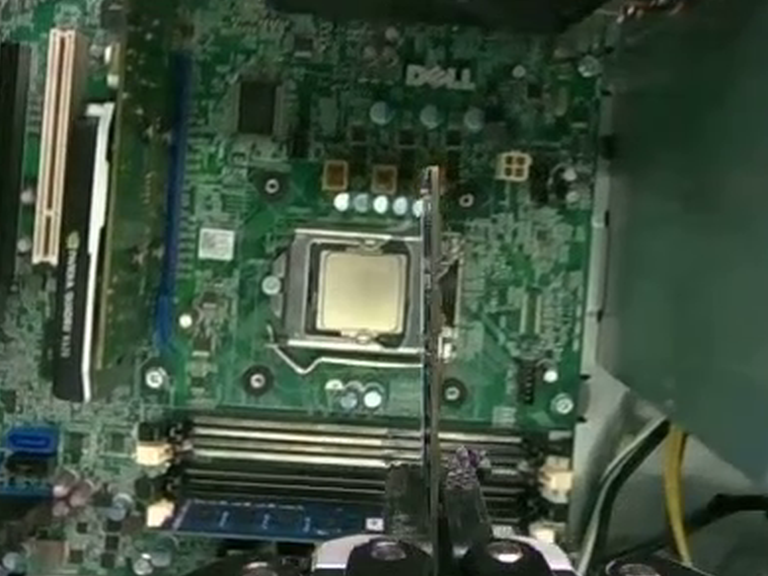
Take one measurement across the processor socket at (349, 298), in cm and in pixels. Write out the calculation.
Real size ≈ 4.5 cm
Opposite edges: (347, 350), (352, 232)
Apparent size = √((352 - 347)² + (350 - 232)²) = 118 px
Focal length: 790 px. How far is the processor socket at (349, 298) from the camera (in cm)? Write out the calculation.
Distance = focal length × real size / apparent size = 790 × 4.5 / 118 = 30.1 cm
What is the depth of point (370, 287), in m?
0.297
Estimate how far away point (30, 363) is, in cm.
29.7
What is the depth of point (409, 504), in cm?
14.3
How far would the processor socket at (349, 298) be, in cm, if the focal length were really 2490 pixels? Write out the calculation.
Distance = focal length × real size / apparent size = 2490 × 4.5 / 118 = 95.0 cm
